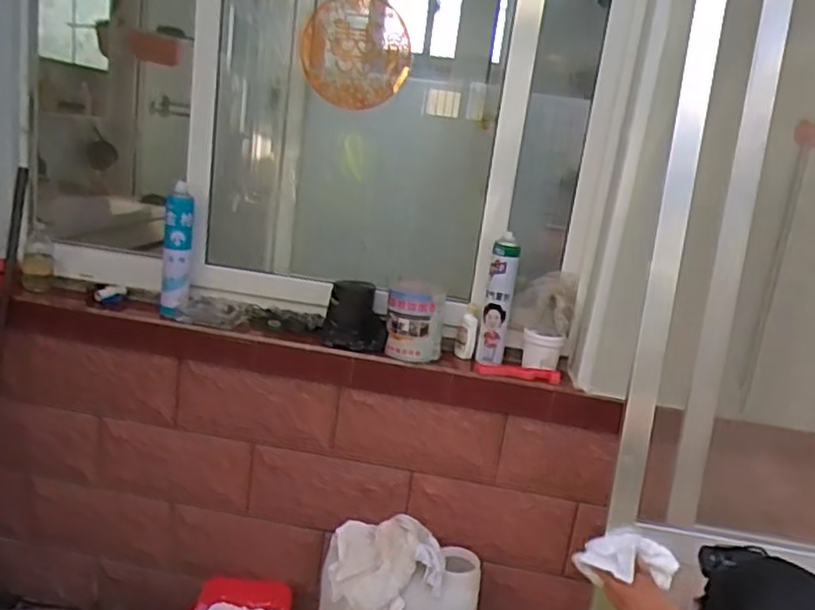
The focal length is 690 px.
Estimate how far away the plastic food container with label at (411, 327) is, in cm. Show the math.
Endpoints: (414, 281), (414, 363)
Physical size: about 19.7 cm
Size in pixels = 363 - 281 = 82 px
Depth = focal length * physical size / size in pixels = 690 * 19.7 / 82 = 165.8 cm
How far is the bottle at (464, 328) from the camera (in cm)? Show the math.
Endpoints: (472, 303), (462, 360)
Physical size: about 14.1 cm
Size in pixels = sqrt((472 - 462)^2 + (360 - 303)^2) = 58 px
Depth = focal length * physical size / size in pixels = 690 * 14.1 / 58 = 167.7 cm
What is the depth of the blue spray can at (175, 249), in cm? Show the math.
Endpoints: (181, 180), (173, 318)
Physical size: about 33.3 cm
Size in pixels = sqrt((181 - 173)^2 + (318 - 180)^2) = 138 px
Depth = focal length * physical size / size in pixels = 690 * 33.3 / 138 = 166.5 cm
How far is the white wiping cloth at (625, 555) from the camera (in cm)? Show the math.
Endpoints: (571, 558), (679, 563)
Physical size: about 21.8 cm
Size in pixels = sqrt((679 - 571)^2 + (563 - 558)^2) = 108 px
Depth = focal length * physical size / size in pixels = 690 * 21.8 / 108 = 139.3 cm
